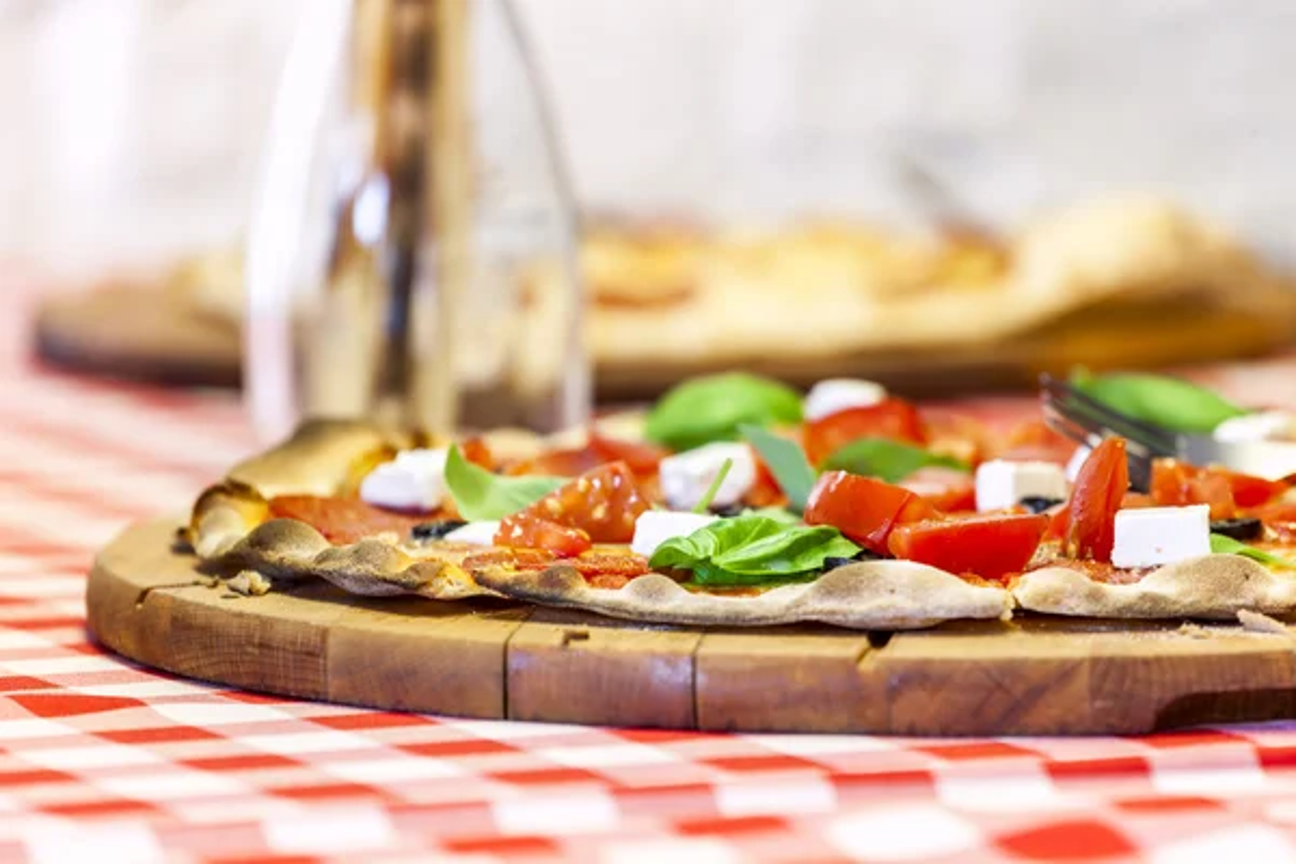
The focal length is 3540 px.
- Among the green basil leaf at column 752, row 551 and the white feta cheese cube at column 1161, row 534, which one is larger lengthwise?
- The green basil leaf
- The green basil leaf at column 752, row 551 and the fork tine at column 1104, row 417: which one is nearer to the camera?
- The green basil leaf
- Quick check: how far is the fork tine at column 1104, row 417 from the green basil leaf at column 752, row 551?
- 0.183 meters
- In this picture, how far from the camera is the tomato slice at column 973, row 543?
- 0.777 meters
